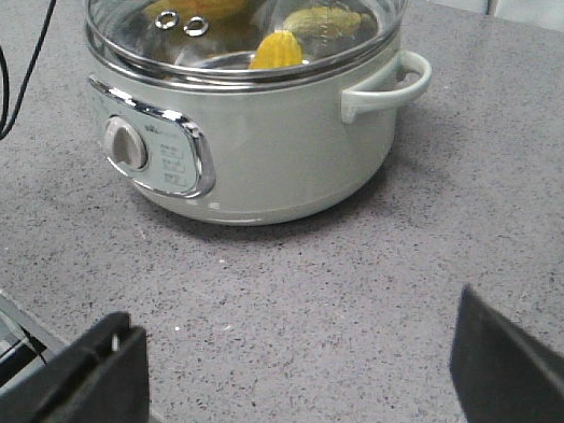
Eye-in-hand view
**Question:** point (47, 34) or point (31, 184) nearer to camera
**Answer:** Point (31, 184).

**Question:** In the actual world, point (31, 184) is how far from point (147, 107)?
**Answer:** 7.6 inches.

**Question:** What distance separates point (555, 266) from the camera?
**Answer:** 15.1 inches.

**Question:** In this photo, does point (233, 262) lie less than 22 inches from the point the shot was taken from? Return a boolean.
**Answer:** True

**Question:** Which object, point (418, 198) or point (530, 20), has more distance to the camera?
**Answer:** Point (530, 20).

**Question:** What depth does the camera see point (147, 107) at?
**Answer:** 13.4 inches.

